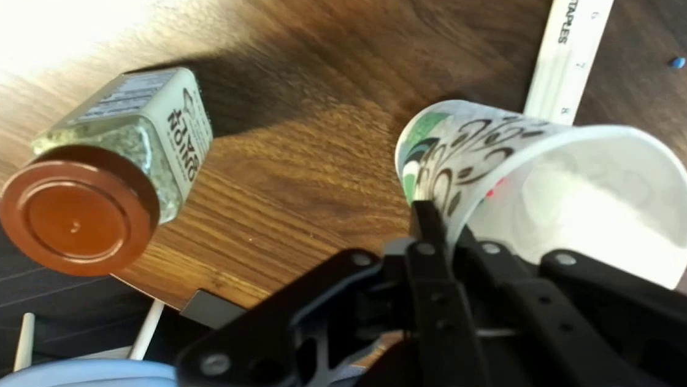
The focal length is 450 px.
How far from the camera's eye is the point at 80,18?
0.687 feet

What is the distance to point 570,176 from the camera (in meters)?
0.189

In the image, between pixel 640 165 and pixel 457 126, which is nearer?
pixel 640 165

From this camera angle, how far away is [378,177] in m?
0.267

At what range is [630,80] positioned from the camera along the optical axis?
24.9cm

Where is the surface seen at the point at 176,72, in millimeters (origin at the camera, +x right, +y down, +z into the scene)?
(-77, -56, 209)

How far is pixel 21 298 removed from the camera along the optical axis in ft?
5.448

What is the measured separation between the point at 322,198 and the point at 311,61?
0.082 m

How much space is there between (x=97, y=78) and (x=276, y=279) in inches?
6.21

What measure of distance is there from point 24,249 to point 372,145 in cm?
16.8

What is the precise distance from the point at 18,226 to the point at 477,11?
212mm

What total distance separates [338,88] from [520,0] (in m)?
0.100

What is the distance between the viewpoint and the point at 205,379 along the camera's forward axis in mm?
82

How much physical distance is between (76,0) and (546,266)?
22.3 centimetres

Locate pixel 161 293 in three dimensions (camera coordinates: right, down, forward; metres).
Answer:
(-0.120, 0.066, 0.299)

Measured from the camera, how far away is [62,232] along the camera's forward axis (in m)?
0.144

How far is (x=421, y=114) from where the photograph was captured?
0.242 m

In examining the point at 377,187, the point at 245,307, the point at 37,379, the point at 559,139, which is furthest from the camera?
the point at 37,379

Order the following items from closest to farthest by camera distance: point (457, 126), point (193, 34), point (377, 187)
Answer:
point (457, 126) < point (193, 34) < point (377, 187)

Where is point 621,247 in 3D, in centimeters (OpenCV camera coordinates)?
(11.0, 2.1, 17.7)

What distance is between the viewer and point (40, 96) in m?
0.226

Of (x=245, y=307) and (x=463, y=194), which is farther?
(x=245, y=307)

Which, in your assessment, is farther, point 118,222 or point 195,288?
point 195,288
